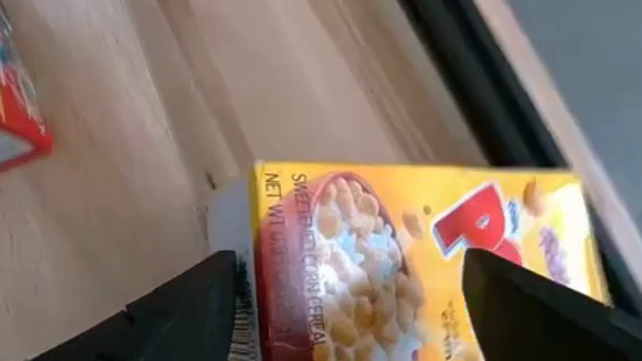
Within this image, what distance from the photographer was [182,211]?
0.575 ft

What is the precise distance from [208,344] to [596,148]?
19.9 centimetres

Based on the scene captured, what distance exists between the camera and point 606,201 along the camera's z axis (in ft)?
0.615

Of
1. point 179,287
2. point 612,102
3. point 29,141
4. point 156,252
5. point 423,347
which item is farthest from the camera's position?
point 612,102

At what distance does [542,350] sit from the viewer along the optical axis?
76 millimetres

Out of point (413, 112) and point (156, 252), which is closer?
point (156, 252)

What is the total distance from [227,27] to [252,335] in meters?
0.139

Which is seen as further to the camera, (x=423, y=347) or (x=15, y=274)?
(x=15, y=274)

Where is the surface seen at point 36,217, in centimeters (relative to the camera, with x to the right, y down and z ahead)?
(-10.2, 1.3, 16.4)

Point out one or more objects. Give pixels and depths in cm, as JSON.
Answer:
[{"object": "yellow box", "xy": [420, 310], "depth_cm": 10.8}]

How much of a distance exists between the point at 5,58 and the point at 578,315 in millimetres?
170

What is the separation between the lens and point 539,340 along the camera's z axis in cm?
7.7

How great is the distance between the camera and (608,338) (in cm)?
6.4

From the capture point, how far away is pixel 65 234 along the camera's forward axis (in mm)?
169

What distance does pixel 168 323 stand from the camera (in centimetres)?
6.8

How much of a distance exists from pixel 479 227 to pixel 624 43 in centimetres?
17.1

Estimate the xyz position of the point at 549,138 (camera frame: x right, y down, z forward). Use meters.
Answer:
(0.089, -0.016, 0.183)

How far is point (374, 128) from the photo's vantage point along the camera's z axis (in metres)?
0.194
